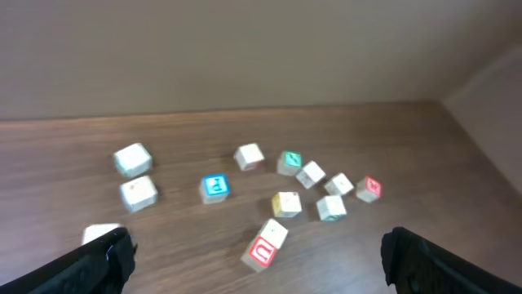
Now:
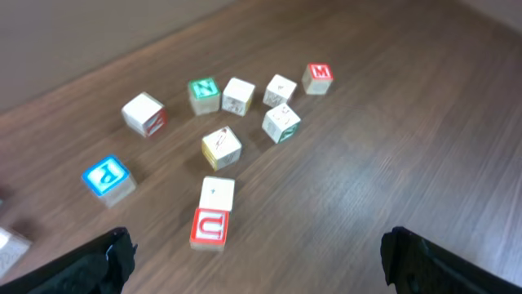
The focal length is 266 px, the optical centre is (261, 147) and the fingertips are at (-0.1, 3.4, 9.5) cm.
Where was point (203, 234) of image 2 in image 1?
[256, 254]
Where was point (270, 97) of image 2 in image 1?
[331, 186]
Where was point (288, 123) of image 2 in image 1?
[336, 211]
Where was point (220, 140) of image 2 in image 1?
[289, 199]
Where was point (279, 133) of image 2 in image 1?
[326, 214]
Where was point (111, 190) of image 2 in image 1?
[214, 196]
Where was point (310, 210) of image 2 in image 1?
[324, 279]
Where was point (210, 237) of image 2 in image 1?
[260, 258]
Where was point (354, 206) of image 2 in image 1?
out of view
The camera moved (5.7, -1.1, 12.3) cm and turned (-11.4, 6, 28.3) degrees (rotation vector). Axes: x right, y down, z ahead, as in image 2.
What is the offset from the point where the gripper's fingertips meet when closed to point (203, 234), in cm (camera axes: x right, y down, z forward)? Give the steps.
In image 1: (256, 254)
Lens distortion: small
With the camera's turn undone = (256, 254) rotated by (11.4, -6, -28.3) degrees = (266, 195)
Disparity in x = 266 - 203 = 63 px
Pixels from centre = 266 - 261 = 5 px
Depth = (focal length * move right - pixels from centre * move ahead) / disparity = (266 * 5.7 - 5 * 12.3) / 63 = (1516.2 - 61.5) / 63 = 1454.7 / 63 = 23.1 cm
Right of the camera = (x - centre x) * depth / focal length = (203 - 261) * 23.1 / 266 = -5.0 cm
Down from the camera = (y - centre y) * depth / focal length = (234 - 147) * 23.1 / 266 = 7.6 cm
From the fingertips = (right, down, depth) - fingertips = (-5.0, 7.6, 23.1) - (-0.1, 3.4, 9.5) = (-4.9, 4.2, 13.6) cm
Between the fingers? no
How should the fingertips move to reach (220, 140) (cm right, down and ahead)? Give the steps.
In image 1: (289, 199)
Lens distortion: small
With the camera's turn undone = (289, 199) rotated by (11.4, -6, -28.3) degrees = (270, 135)
Disparity in x = 270 - 220 = 50 px
Pixels from centre = 270 - 261 = 9 px
Depth = (focal length * move right - pixels from centre * move ahead) / disparity = (266 * 5.7 - 9 * 12.3) / 50 = (1516.2 - 110.7) / 50 = 1405.5 / 50 = 28.1 cm
Right of the camera = (x - centre x) * depth / focal length = (220 - 261) * 28.1 / 266 = -4.3 cm
Down from the camera = (y - centre y) * depth / focal length = (140 - 147) * 28.1 / 266 = -0.7 cm
From the fingertips = (right, down, depth) - fingertips = (-4.3, -0.7, 28.1) - (-0.1, 3.4, 9.5) = (-4.2, -4.1, 18.6) cm
Between the fingers? no
